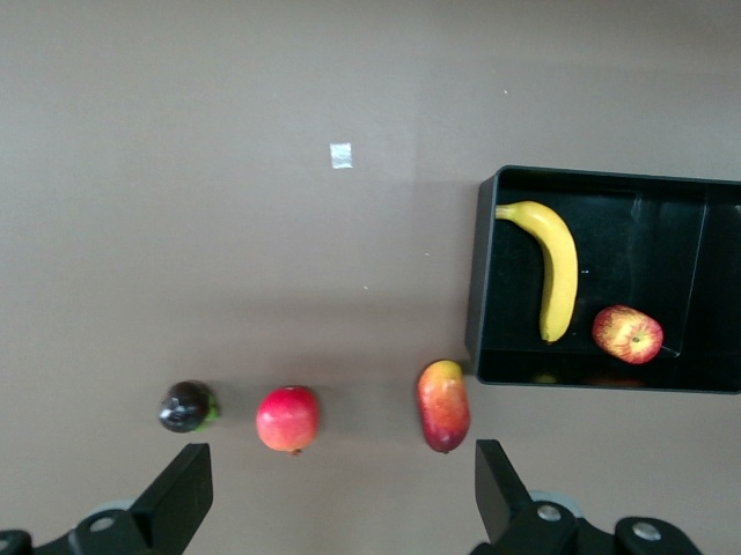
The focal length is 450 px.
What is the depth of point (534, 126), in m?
0.556
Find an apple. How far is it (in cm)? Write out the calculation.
Position in the image: (623, 332)
Endpoints: (616, 357), (638, 311)
Size in pixels = sqrt((638 - 616)**2 + (357 - 311)**2) = 51 px
Real size ~ 6.2 cm
Distance from the camera = focal length * real size / size in pixels = 450 * 6.2 / 51 = 54.7 cm
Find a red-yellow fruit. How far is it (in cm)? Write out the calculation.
Position in the image: (441, 386)
Endpoints: (436, 362), (451, 450)
Size in pixels = sqrt((451 - 436)**2 + (450 - 362)**2) = 89 px
Real size ~ 11.2 cm
Distance from the camera = focal length * real size / size in pixels = 450 * 11.2 / 89 = 56.6 cm
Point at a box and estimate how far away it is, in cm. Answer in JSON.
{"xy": [657, 239], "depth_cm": 58.4}
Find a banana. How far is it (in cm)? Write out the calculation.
Position in the image: (536, 219)
Endpoints: (524, 202), (570, 322)
Size in pixels = sqrt((570 - 524)**2 + (322 - 202)**2) = 129 px
Real size ~ 16.2 cm
Distance from the camera = focal length * real size / size in pixels = 450 * 16.2 / 129 = 56.5 cm
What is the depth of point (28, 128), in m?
0.536
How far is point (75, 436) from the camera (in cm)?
60.1
